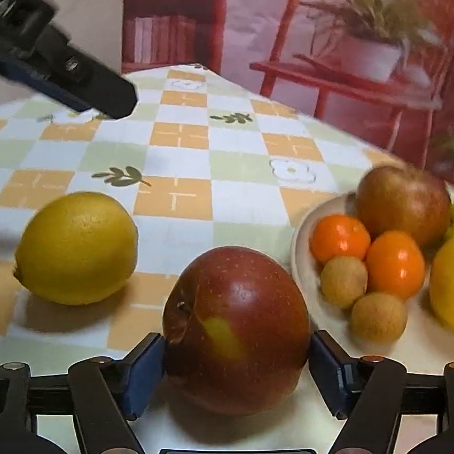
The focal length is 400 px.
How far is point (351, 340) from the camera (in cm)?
19.9
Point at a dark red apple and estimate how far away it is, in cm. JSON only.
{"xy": [236, 319], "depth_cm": 12.0}
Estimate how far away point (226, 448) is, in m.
0.15
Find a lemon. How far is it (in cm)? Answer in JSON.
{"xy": [76, 253], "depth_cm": 16.8}
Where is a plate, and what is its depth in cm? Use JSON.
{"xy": [426, 345], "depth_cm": 20.2}
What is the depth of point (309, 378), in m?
0.18
